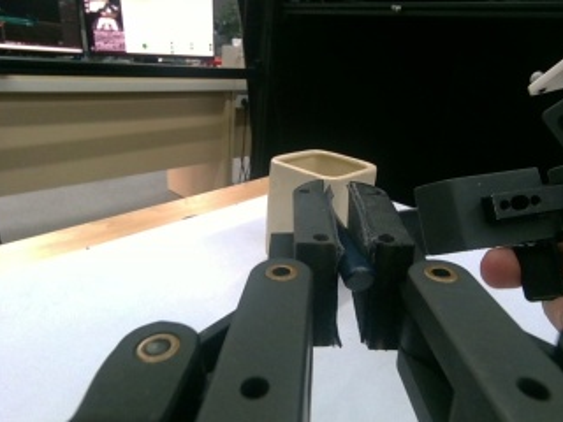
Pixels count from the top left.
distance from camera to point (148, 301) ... 0.32 m
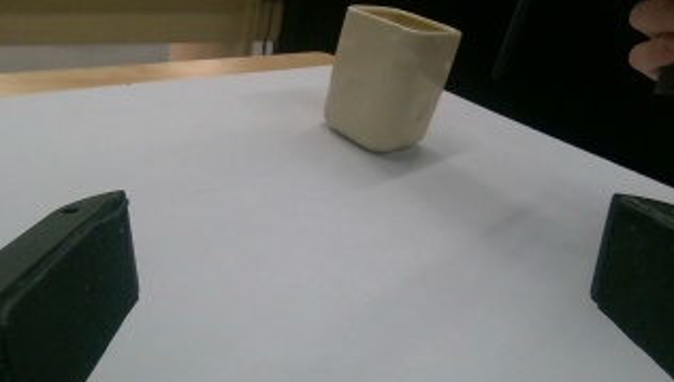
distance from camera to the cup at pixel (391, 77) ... 0.38 m
